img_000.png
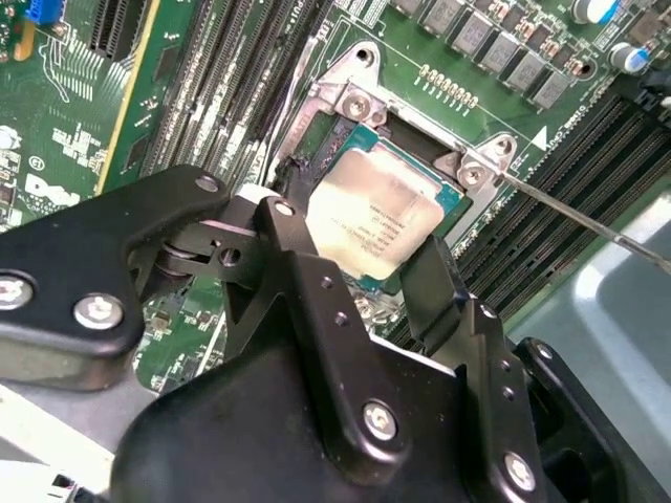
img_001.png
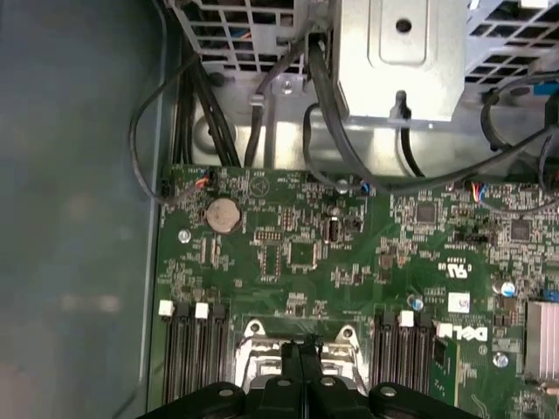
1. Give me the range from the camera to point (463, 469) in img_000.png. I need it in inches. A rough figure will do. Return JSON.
{"estimate_in": 3}
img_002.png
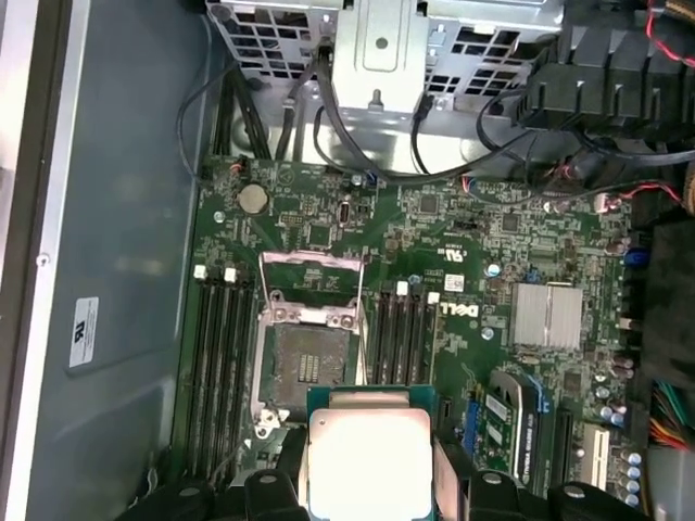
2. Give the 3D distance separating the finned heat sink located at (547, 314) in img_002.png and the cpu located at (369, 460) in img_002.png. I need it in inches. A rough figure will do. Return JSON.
{"estimate_in": 8}
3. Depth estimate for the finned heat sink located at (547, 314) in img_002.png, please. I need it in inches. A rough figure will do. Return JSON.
{"estimate_in": 11}
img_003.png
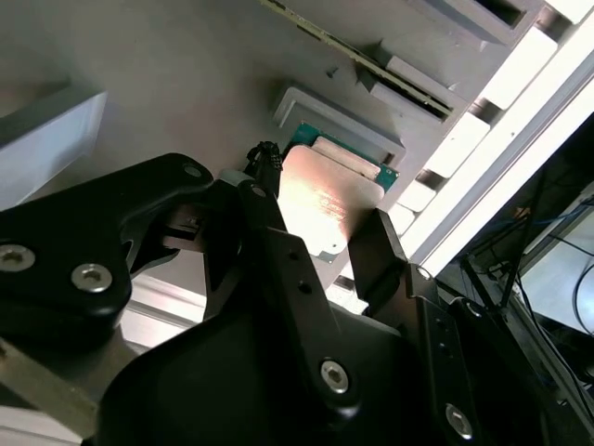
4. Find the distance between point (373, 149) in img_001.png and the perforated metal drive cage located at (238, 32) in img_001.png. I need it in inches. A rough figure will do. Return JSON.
{"estimate_in": 4}
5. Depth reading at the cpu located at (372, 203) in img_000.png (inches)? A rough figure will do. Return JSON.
{"estimate_in": 6}
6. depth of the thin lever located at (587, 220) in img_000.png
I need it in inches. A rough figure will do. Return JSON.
{"estimate_in": 6}
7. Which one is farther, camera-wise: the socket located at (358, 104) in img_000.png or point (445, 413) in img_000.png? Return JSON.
{"estimate": "socket located at (358, 104) in img_000.png"}
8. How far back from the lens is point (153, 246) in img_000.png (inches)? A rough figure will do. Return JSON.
{"estimate_in": 3}
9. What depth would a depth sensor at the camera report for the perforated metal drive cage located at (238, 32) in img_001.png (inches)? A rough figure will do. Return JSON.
{"estimate_in": 7}
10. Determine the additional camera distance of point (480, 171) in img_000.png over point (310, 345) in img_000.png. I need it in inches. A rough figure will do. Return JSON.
{"estimate_in": 3}
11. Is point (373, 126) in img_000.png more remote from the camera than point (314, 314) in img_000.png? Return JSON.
{"estimate": true}
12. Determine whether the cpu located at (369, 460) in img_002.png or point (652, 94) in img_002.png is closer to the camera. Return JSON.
{"estimate": "cpu located at (369, 460) in img_002.png"}
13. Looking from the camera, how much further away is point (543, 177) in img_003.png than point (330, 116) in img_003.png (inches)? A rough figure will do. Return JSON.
{"estimate_in": 36}
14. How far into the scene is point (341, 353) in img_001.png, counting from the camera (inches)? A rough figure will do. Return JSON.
{"estimate_in": 8}
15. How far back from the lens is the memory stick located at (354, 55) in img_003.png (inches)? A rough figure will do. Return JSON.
{"estimate_in": 5}
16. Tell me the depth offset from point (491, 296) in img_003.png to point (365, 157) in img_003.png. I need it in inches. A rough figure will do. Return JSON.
{"estimate_in": -32}
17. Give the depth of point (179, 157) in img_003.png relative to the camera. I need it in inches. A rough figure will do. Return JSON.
{"estimate_in": 4}
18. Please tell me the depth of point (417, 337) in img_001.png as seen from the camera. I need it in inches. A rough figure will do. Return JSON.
{"estimate_in": 8}
